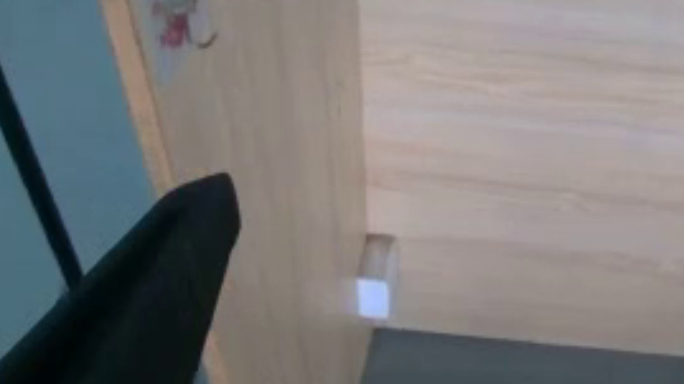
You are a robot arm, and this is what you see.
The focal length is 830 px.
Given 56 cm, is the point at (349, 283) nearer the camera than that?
No

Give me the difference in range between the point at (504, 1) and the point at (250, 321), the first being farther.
Depth difference is 23.4 cm.

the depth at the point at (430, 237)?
It's about 115.3 cm away.

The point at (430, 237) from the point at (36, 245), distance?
Around 63.3 cm.

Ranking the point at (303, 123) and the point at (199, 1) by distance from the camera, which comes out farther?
My answer is the point at (303, 123).

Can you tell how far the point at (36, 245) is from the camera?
Looks like 140.4 cm.

